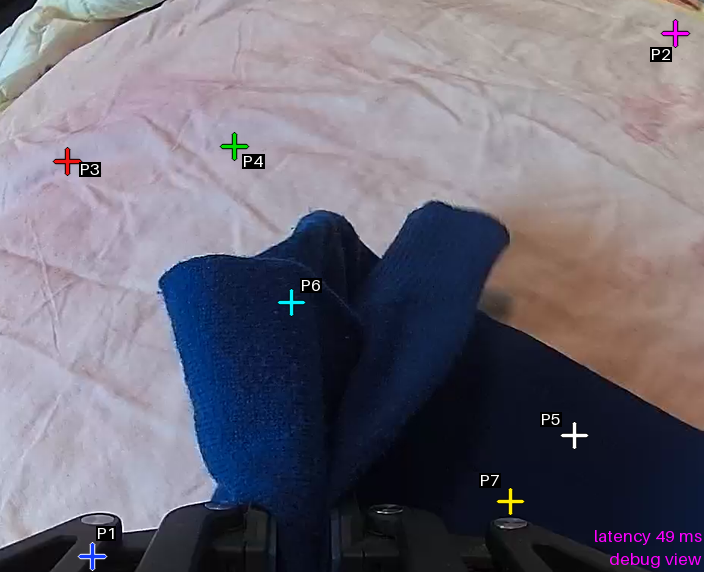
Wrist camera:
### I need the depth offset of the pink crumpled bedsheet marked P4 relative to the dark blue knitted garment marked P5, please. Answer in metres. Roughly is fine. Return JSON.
{"value_m": 0.17}

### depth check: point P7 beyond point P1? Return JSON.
{"value": true}

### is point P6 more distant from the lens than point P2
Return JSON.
{"value": false}

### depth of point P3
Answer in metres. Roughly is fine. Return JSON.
{"value_m": 0.40}

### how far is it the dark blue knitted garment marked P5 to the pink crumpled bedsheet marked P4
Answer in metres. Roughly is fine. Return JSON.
{"value_m": 0.27}

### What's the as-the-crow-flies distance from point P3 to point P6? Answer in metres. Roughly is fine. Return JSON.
{"value_m": 0.36}

